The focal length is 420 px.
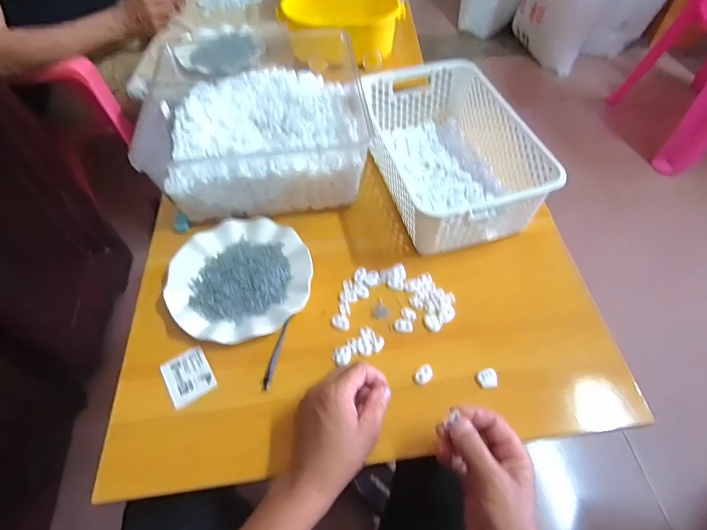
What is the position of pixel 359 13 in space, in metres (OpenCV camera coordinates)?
(0.014, -0.508, 0.817)

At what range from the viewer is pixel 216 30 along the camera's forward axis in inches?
35.64

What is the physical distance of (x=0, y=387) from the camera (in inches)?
33.33

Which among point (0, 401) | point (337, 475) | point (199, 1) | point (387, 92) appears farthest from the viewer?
point (199, 1)

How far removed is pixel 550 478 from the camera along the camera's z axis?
94.7cm

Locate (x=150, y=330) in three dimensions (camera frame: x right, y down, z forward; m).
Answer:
(-0.257, 0.082, 0.549)

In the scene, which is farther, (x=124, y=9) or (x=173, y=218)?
(x=124, y=9)

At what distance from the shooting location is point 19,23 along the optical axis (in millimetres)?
873

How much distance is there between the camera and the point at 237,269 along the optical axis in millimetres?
563

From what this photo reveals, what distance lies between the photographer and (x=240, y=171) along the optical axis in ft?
1.812

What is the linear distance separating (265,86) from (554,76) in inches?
63.12

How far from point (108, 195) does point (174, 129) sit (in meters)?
0.689

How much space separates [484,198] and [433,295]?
0.582 ft

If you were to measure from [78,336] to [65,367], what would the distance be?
69 millimetres

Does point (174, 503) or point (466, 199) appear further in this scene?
point (466, 199)

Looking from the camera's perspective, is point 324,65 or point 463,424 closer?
point 463,424

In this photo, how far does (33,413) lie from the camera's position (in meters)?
0.889

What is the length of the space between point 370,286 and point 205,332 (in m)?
0.215

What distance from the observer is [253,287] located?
54.6 cm

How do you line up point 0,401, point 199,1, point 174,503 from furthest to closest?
point 199,1 → point 0,401 → point 174,503

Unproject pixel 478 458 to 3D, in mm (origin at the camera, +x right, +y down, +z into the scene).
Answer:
(112, 171, 376)

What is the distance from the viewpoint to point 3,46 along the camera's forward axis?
843 millimetres

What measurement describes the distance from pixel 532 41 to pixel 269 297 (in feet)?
5.902
